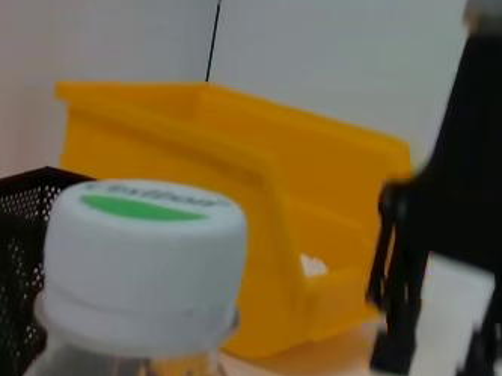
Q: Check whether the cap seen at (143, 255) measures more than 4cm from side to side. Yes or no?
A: no
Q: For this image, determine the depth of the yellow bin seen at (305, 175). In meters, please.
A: 0.642m
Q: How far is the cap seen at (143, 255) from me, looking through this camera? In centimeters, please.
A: 12.7cm
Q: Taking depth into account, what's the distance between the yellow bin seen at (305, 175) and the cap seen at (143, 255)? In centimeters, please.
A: 51.7cm
